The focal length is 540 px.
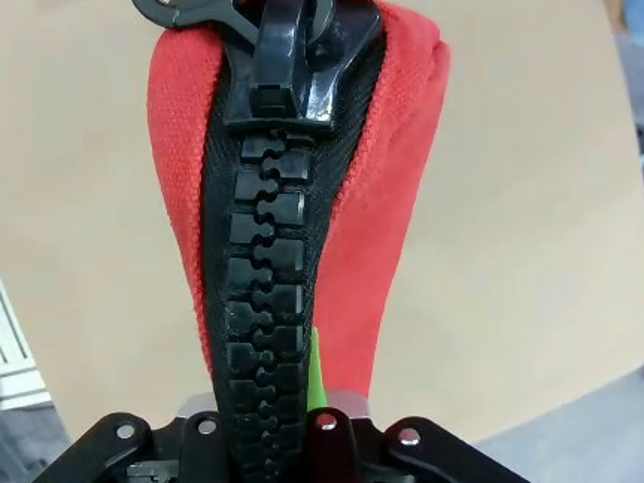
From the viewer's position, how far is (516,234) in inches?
18.13

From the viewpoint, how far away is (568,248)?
1.541 feet

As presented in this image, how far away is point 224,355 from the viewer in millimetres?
94

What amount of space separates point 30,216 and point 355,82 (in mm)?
403

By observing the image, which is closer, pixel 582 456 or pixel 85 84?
pixel 85 84

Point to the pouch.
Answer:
(392,185)

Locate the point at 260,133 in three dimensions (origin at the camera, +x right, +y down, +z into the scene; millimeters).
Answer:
(-10, -18, 91)

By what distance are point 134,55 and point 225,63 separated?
34.3 centimetres

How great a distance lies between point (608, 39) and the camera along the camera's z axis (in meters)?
0.432

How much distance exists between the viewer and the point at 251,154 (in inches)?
3.53

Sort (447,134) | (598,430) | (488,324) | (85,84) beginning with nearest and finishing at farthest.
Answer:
(85,84) < (447,134) < (488,324) < (598,430)

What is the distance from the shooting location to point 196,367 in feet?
1.497

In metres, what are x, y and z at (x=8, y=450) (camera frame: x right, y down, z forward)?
(-0.927, 0.650, 1.361)

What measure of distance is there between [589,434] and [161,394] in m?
1.636

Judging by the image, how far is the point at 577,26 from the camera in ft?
1.399

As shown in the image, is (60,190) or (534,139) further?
(534,139)

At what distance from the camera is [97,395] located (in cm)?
45.4

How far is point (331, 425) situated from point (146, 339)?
1.232 ft
